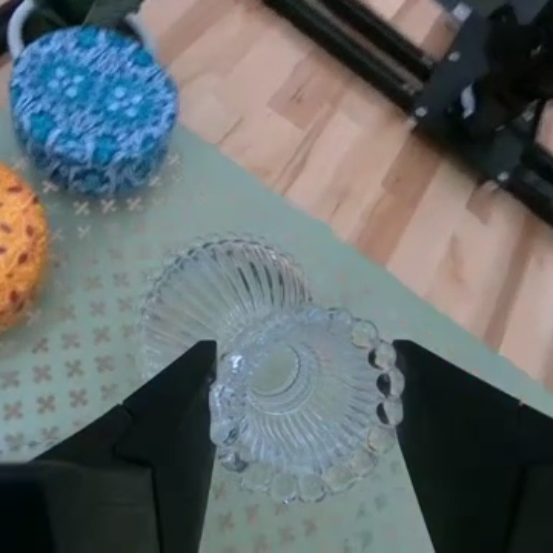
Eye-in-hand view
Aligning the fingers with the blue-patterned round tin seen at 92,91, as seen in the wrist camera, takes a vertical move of 0.059 m up.
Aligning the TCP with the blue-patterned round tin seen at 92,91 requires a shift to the left.
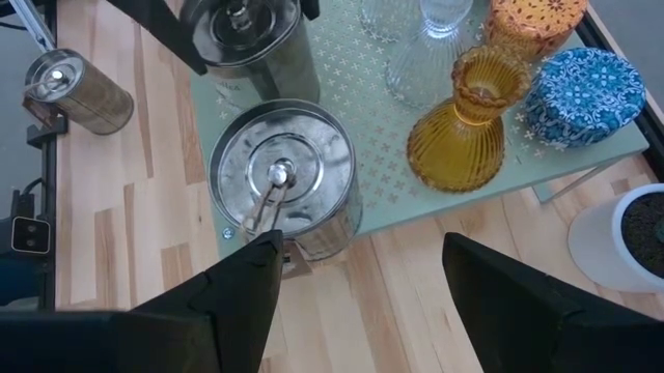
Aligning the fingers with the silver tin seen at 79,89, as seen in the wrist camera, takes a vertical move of 0.025 m up.
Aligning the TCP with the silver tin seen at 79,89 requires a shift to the left.
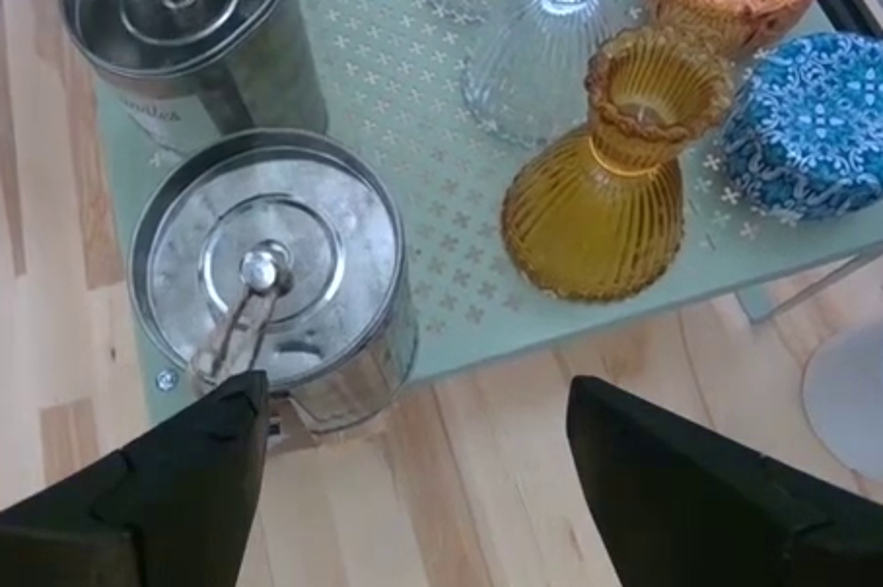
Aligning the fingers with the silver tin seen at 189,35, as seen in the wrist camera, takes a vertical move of 0.061 m up.
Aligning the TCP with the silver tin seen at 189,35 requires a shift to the left.
